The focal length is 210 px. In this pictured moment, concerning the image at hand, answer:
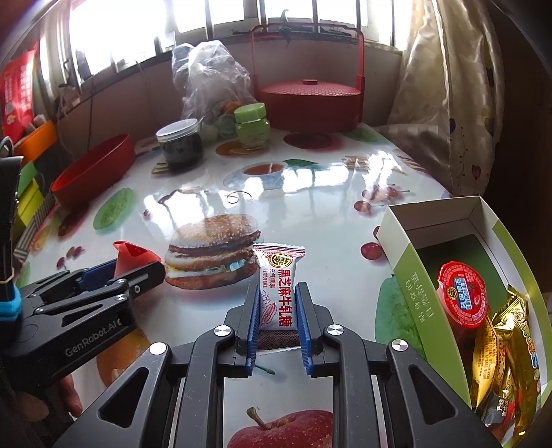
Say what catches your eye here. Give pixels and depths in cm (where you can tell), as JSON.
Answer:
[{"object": "open green-and-white box", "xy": [431, 286], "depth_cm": 10.2}, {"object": "white wrapped candy", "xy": [280, 269], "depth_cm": 12.3}, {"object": "red-lidded jelly cup", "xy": [462, 300]}]

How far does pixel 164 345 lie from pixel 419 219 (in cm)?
21.1

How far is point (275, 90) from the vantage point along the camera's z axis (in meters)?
0.337

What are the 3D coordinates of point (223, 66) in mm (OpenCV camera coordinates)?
(-98, -319, 300)

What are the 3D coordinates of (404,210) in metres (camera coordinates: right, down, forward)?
(0.110, -0.020, 0.155)

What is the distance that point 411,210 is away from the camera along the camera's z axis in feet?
0.511

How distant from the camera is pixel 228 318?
0.294ft

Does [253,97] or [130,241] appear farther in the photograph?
[253,97]

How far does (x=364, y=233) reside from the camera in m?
0.182

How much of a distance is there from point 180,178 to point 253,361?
0.890 feet

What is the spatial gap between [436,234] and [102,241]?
1.251 ft

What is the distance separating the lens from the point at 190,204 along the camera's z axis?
230 millimetres

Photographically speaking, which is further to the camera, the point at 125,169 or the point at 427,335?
the point at 125,169

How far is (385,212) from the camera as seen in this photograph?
153 mm

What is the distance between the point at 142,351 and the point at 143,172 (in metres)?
0.301

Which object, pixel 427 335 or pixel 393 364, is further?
pixel 427 335

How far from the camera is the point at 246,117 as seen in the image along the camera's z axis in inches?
11.27

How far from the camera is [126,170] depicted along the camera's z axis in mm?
327
